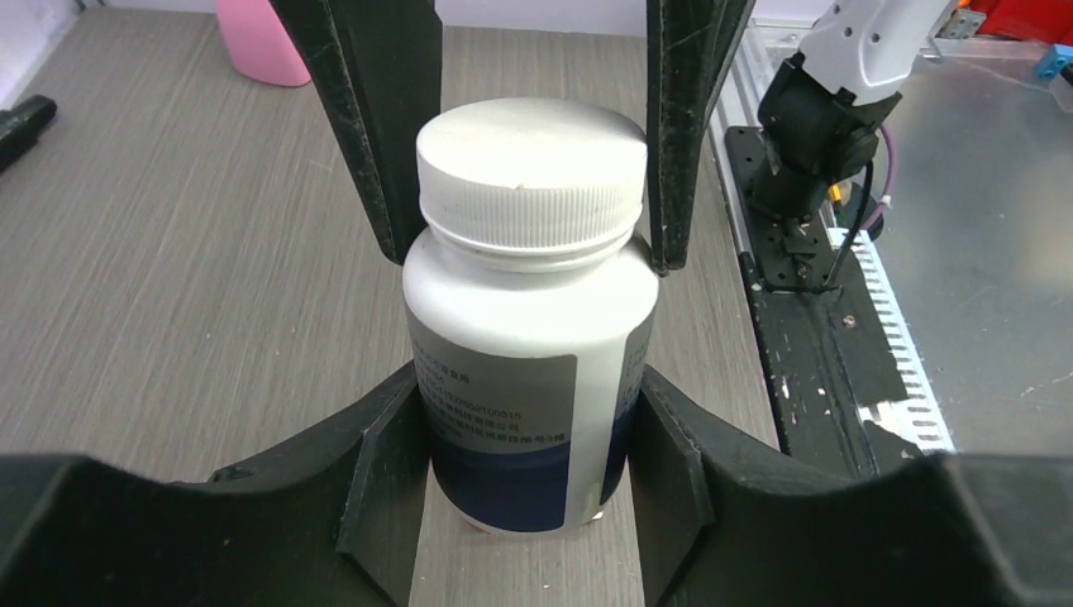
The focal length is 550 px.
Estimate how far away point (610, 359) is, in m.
0.098
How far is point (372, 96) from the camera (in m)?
0.099
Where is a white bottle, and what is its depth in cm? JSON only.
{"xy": [530, 283], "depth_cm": 9.0}
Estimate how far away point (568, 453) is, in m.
0.109
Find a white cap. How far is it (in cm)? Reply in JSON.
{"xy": [530, 163], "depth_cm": 8.5}
